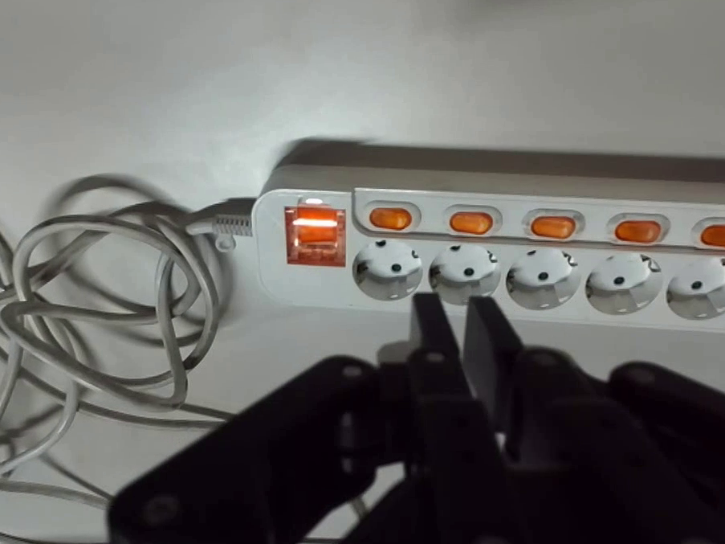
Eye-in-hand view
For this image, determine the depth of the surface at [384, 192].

About 30.4 cm

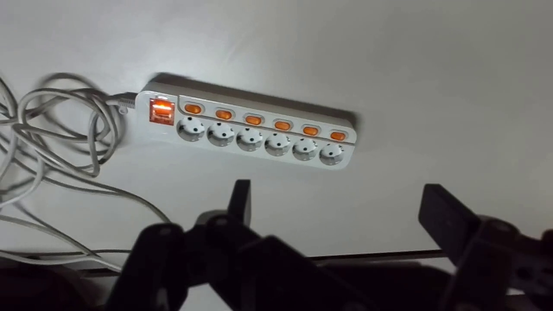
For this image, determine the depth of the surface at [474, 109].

About 49.5 cm

